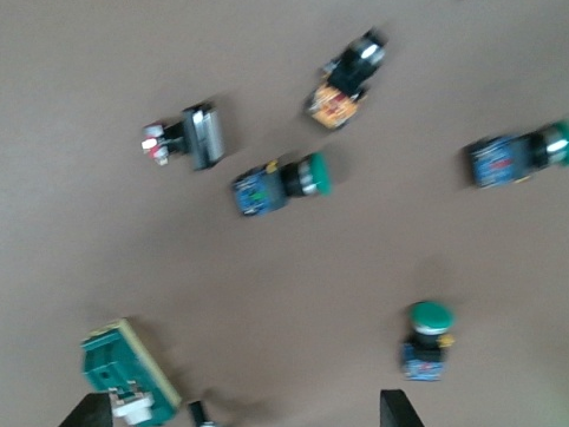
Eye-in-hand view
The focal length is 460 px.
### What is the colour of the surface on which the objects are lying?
The surface is a greyish beige colour.

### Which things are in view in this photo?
Several small switch-like components, a larger rectangular component at the lower left, and dark gripper fingertips at the bottom edge are visible on a plain surface.

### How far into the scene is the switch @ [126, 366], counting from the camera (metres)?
Approx. 0.443 m

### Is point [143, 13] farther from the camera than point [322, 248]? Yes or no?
No

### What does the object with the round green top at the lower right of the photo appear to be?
A small push-button switch or similar electrical component.

